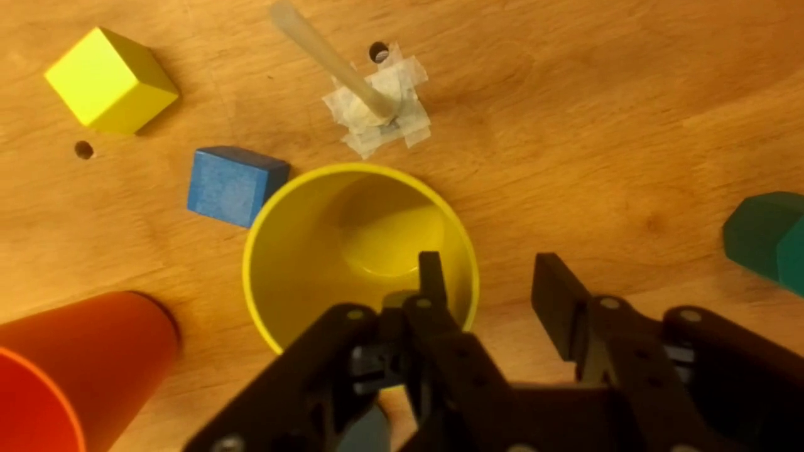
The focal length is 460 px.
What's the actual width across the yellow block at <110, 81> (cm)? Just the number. 4.5
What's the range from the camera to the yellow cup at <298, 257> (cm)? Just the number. 18.8
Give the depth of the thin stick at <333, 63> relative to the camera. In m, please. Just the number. 0.152
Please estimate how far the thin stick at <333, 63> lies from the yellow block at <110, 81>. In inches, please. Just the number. 4.5
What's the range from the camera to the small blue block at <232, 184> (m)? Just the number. 0.203
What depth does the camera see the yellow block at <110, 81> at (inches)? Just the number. 7.8
